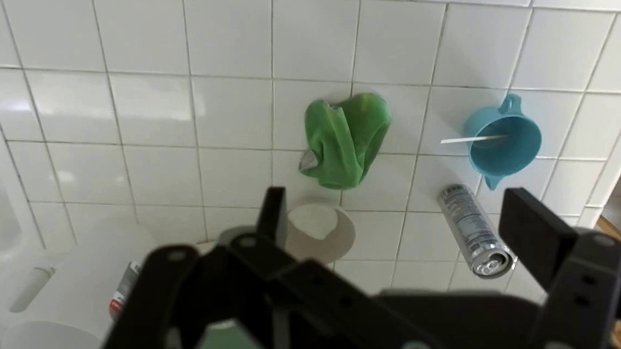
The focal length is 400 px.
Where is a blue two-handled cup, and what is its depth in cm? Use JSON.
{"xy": [502, 147], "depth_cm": 59.6}
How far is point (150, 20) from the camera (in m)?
0.51
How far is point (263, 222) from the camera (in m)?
0.13
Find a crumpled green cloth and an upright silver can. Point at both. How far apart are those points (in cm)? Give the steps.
Crumpled green cloth: pixel (345, 143), depth ≈ 56.7 cm
Upright silver can: pixel (474, 229), depth ≈ 54.9 cm
Difference in the image plane ≈ 21.2 cm
Depth difference = 56.7 - 54.9 = 1.8 cm
Total distance = √(difference in the image plane² + depth difference²) = √(21.2² + 1.8²) = 21.3 cm
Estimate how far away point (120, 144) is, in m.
0.60
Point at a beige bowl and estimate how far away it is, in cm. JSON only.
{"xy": [327, 240], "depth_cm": 67.3}
